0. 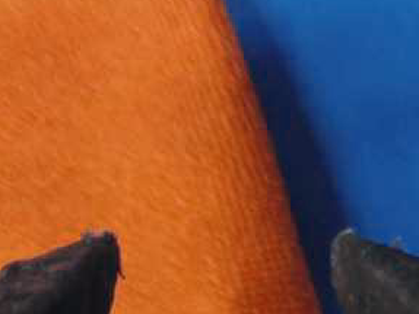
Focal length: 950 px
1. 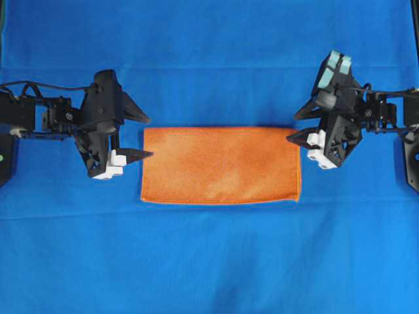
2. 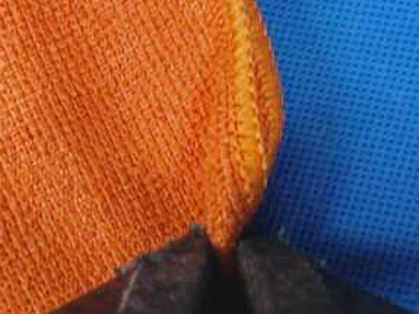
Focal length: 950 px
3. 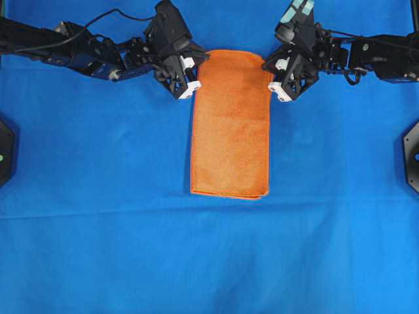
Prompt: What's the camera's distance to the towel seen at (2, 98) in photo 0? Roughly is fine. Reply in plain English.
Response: The towel seen at (2, 98) in photo 0 sits about 24 cm away.

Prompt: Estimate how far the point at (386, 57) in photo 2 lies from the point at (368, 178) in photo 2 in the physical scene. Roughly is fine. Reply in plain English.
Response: Somewhere around 2 cm.

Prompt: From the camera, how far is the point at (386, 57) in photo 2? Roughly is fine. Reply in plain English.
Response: It's about 16 cm away.

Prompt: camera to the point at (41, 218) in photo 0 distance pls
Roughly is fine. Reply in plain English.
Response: It's about 23 cm away.

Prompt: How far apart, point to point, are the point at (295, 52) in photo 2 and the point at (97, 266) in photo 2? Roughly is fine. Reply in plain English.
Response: It comes to 5 cm.

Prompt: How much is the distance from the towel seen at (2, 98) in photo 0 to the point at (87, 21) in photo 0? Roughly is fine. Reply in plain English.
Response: 3 cm or so.

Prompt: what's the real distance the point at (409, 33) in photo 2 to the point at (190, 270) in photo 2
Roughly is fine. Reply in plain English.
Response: Somewhere around 6 cm.

